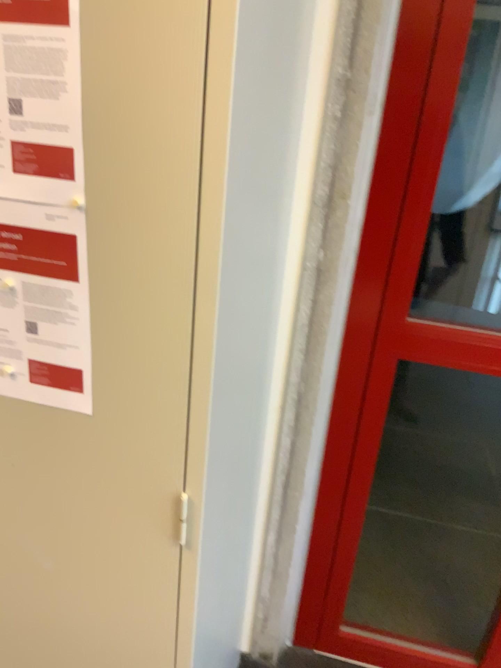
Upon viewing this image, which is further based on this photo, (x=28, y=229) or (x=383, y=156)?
(x=383, y=156)

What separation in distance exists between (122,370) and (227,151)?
328 millimetres

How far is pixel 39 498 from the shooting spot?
91 cm

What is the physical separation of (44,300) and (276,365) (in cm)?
62

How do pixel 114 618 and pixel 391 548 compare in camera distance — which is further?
pixel 391 548

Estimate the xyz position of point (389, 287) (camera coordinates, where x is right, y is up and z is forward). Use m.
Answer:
(0.31, 0.09, 1.23)

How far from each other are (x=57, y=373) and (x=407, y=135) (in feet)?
2.66

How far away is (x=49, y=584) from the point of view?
0.98m

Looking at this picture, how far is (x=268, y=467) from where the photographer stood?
137 centimetres

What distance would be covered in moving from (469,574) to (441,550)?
0.13 m

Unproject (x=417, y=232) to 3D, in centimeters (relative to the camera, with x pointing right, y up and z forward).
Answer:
(35, 20, 118)

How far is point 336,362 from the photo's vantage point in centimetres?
131

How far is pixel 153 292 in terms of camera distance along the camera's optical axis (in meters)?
0.71

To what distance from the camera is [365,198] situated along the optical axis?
1170mm

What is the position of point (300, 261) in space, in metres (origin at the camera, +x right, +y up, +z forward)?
(0.11, 0.14, 1.20)

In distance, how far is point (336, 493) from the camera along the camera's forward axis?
4.73 ft

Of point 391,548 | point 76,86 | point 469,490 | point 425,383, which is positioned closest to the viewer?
point 76,86

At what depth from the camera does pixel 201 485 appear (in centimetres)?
82

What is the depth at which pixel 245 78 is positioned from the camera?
0.64 m

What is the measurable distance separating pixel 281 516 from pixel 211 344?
87 cm

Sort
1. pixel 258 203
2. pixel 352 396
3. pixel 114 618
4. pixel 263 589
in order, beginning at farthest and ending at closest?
pixel 263 589 > pixel 352 396 > pixel 114 618 > pixel 258 203

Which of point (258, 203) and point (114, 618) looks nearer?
point (258, 203)

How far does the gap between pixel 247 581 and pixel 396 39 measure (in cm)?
135
